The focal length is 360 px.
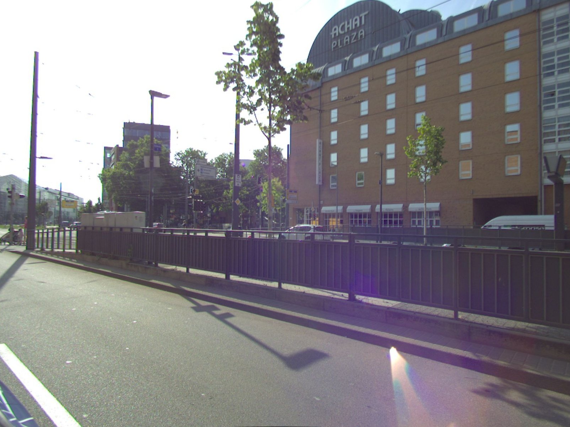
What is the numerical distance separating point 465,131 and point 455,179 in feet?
14.8

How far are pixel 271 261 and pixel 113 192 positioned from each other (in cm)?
8051

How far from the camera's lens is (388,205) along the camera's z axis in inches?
1563

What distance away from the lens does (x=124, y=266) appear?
386 inches

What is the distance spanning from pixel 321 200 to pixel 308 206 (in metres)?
2.39

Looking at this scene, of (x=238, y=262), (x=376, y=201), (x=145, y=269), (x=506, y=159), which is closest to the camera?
(x=238, y=262)

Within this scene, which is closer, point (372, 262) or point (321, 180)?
point (372, 262)

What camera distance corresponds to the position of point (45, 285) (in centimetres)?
836

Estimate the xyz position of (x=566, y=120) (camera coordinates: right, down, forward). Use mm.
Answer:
(23090, -7408, 29538)

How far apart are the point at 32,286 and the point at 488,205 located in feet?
130

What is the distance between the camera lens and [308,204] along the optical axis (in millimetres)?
47719

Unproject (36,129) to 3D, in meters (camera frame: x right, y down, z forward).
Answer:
(-12.56, -4.14, 17.72)

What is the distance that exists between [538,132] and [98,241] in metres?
34.3

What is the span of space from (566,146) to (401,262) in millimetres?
33207

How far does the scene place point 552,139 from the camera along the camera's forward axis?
3002 cm

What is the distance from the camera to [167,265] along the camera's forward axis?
28.1ft

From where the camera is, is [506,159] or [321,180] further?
[321,180]

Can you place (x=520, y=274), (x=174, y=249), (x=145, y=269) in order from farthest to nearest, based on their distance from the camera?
(x=145, y=269) > (x=174, y=249) > (x=520, y=274)

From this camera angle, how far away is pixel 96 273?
32.1ft

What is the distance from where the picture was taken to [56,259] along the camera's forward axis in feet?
42.1

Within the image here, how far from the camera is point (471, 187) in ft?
111

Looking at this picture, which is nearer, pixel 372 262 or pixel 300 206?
pixel 372 262

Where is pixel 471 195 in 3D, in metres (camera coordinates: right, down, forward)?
(17.66, -1.69, 33.86)
